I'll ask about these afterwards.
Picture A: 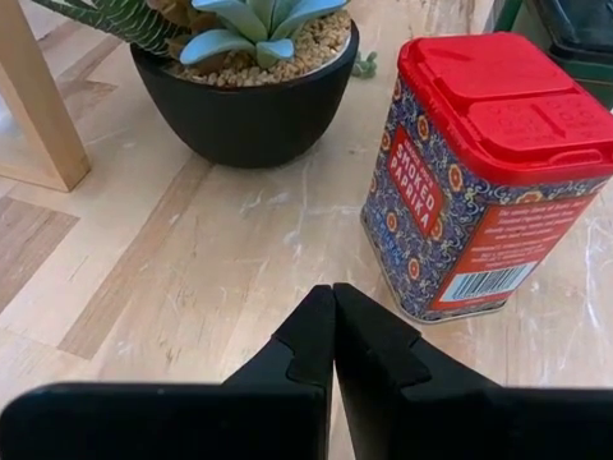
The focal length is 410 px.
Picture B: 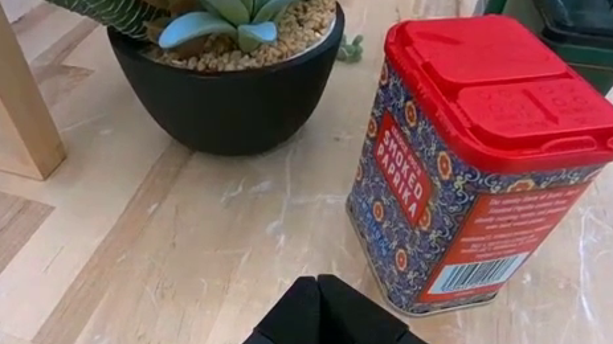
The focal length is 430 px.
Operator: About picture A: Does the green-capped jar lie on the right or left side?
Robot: Right.
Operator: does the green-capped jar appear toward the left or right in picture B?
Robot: Right.
